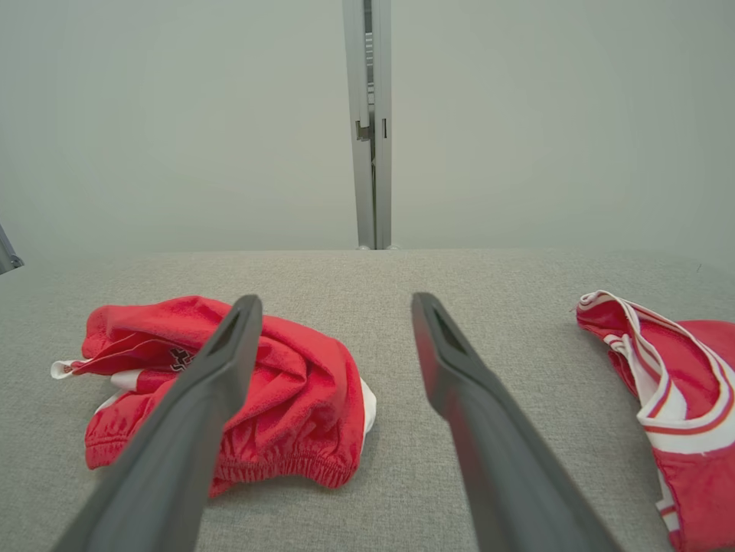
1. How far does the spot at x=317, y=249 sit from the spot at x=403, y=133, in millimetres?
Just about 309 millimetres.
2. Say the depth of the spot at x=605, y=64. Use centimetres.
That's 64.7 centimetres.
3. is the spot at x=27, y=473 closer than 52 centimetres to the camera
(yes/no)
yes
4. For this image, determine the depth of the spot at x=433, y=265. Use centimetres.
Roughly 48.0 centimetres from the viewpoint.
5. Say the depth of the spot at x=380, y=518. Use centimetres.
The camera is 22.0 centimetres from the spot at x=380, y=518.
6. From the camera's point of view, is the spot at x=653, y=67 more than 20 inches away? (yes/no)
yes
